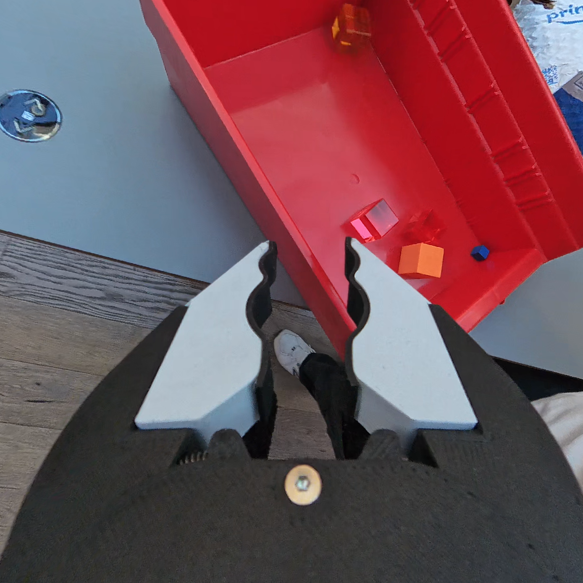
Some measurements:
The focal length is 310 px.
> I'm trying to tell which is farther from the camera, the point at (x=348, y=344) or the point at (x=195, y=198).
the point at (x=195, y=198)
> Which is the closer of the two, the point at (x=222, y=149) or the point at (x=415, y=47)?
the point at (x=222, y=149)
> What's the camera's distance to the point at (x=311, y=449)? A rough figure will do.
about 114cm
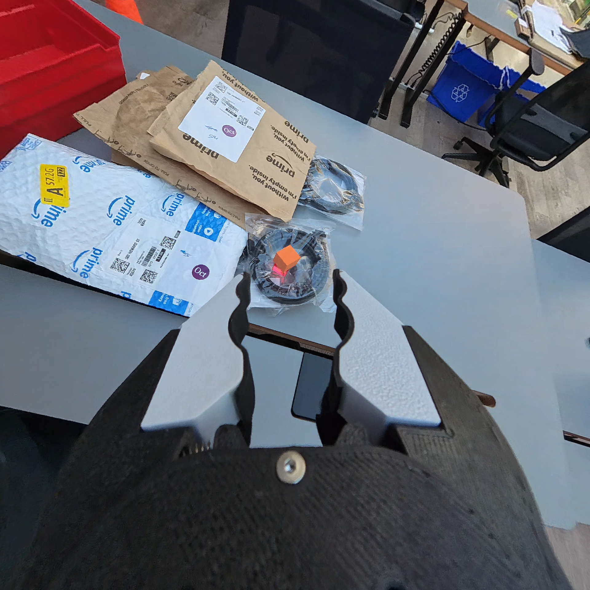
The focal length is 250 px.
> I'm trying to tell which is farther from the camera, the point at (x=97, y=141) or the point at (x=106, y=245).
the point at (x=97, y=141)
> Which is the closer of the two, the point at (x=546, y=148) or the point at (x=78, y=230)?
the point at (x=78, y=230)
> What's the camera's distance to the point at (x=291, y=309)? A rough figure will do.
about 42cm
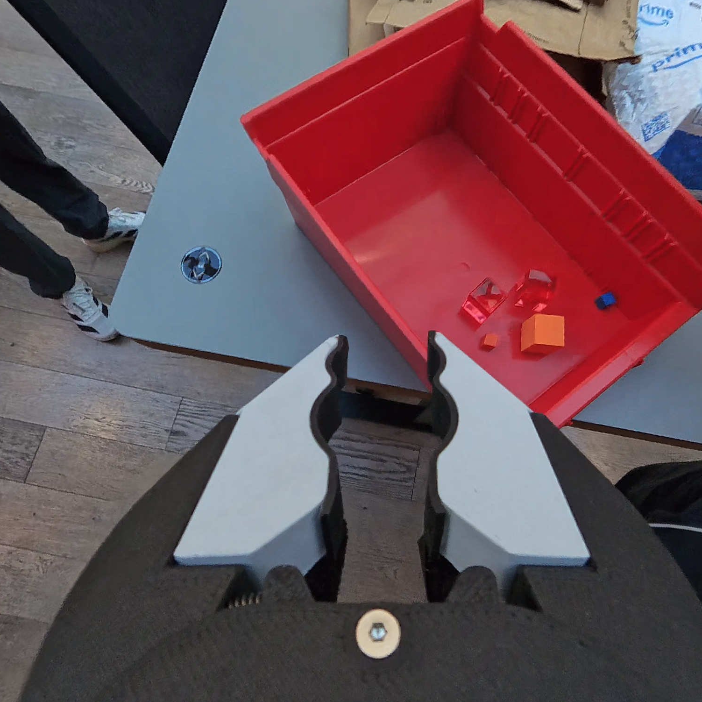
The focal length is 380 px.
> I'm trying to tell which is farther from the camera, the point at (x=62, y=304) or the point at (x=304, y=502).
the point at (x=62, y=304)
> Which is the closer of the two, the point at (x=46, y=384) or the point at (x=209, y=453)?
the point at (x=209, y=453)
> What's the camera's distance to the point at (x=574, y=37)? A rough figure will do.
about 32cm
